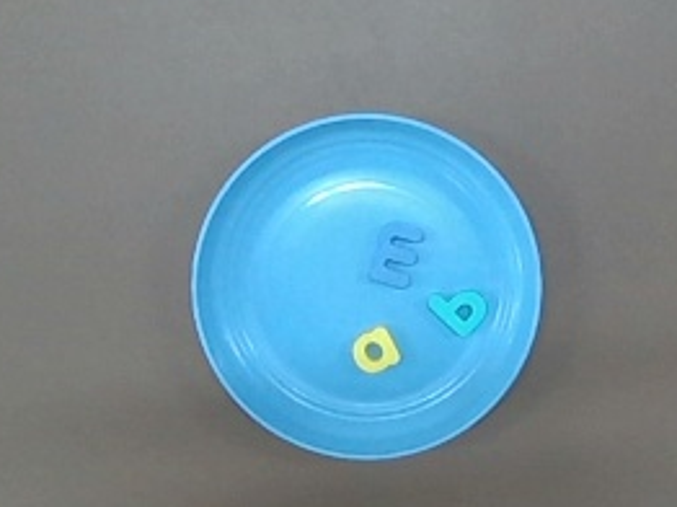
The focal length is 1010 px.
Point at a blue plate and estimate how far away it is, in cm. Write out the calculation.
Location: (365, 270)
Edges: (244, 163), (489, 408)
Span in pixels = sqrt((489 - 244)^2 + (408 - 163)^2) = 346 px
True span: about 19.7 cm
Distance from the camera = focal length * true span / span in pixels = 1010 * 19.7 / 346 = 57.5 cm
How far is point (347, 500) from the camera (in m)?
0.61
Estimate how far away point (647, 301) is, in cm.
59.1
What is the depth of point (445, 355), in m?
0.59
